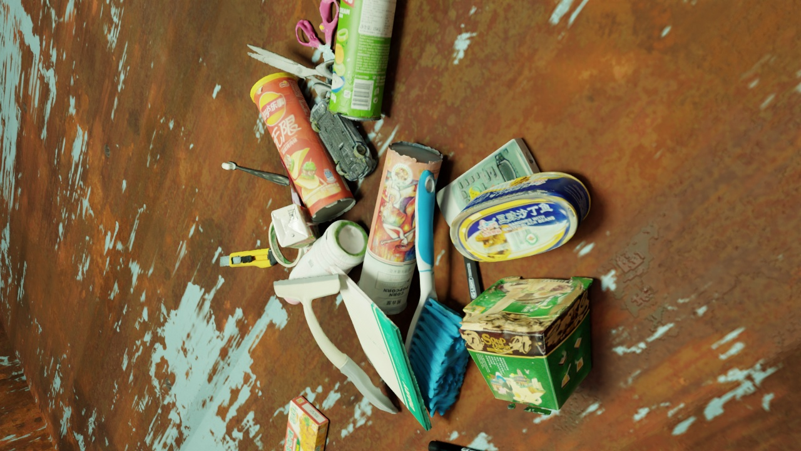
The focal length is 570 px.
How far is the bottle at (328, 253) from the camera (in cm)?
85.7
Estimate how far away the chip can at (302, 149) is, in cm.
82.7
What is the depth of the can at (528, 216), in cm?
60.8
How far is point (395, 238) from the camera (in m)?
0.695
